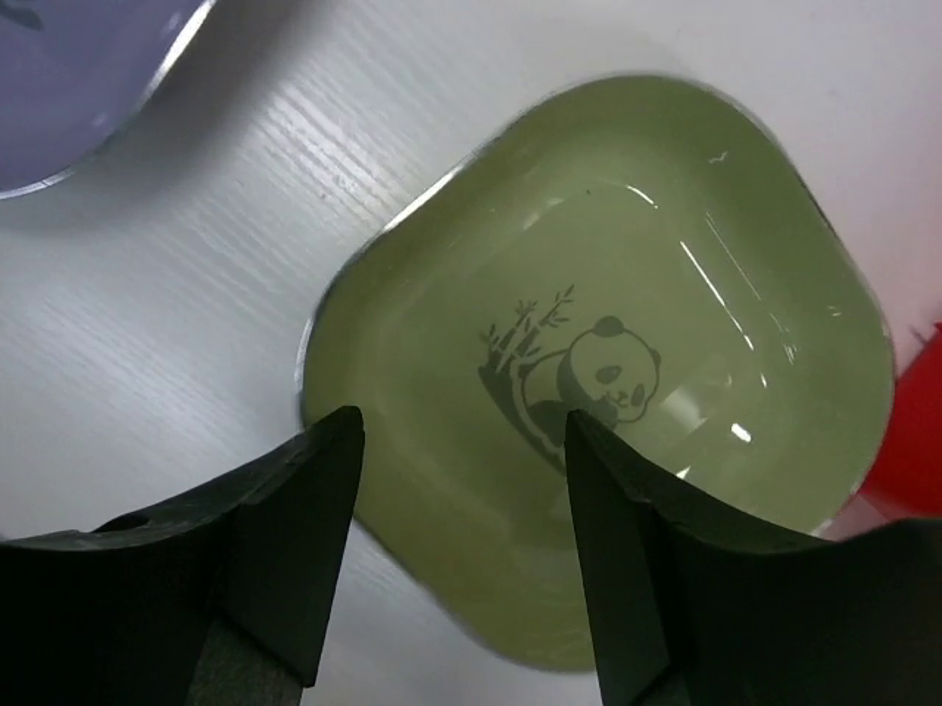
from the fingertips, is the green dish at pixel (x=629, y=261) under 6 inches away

yes

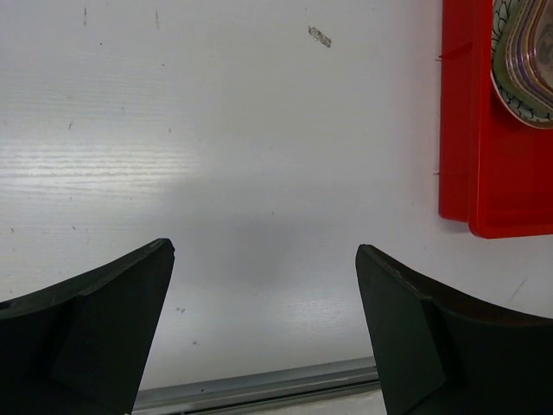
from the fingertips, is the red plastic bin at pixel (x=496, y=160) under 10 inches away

no

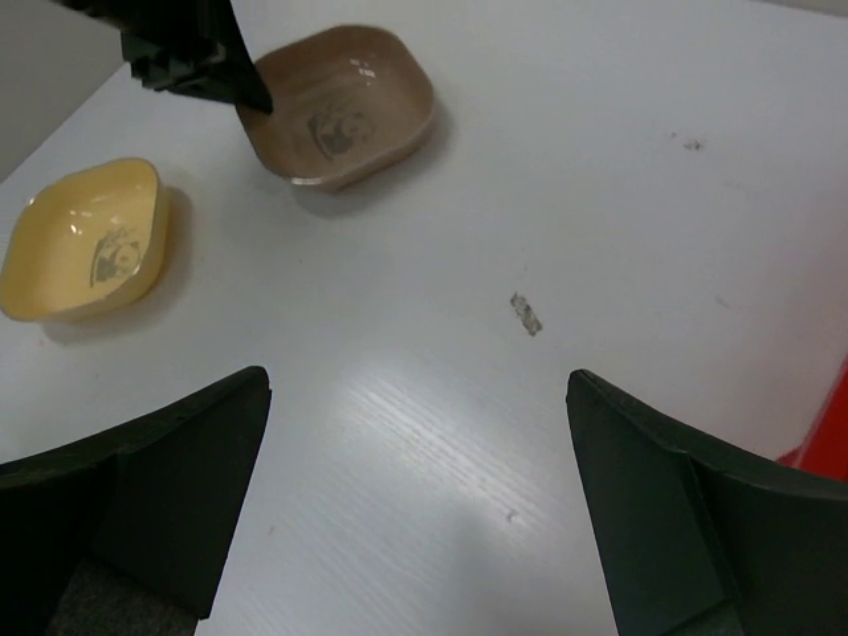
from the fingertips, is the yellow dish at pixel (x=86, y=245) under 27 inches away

yes

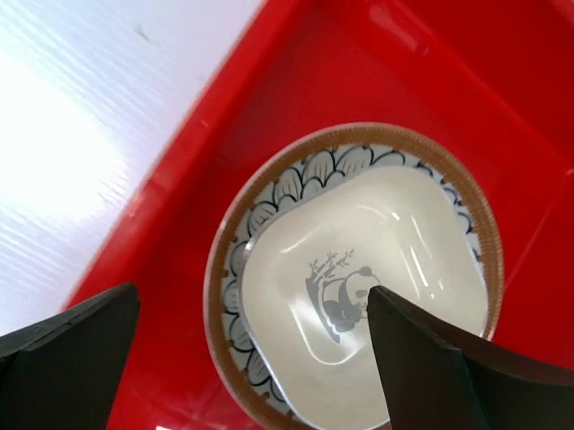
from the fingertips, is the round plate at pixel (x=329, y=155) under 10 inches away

yes

